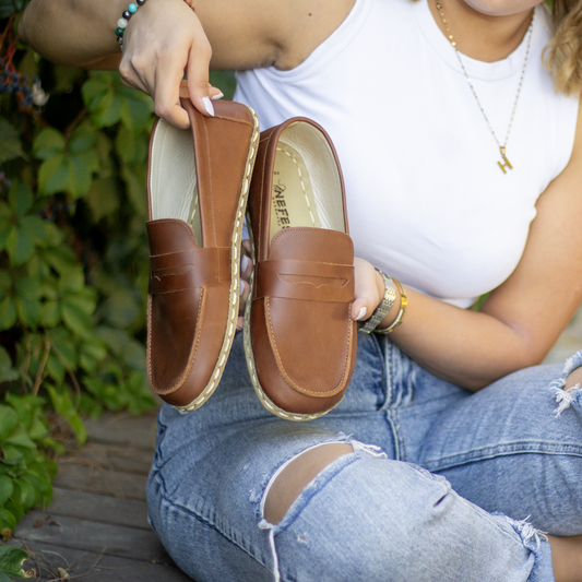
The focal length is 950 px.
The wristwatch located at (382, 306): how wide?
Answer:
2.3 cm.
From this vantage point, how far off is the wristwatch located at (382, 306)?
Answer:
86.7 cm.
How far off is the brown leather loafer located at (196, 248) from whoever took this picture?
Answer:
78.6 cm.
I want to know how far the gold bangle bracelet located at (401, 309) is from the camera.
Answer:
88.4 cm.
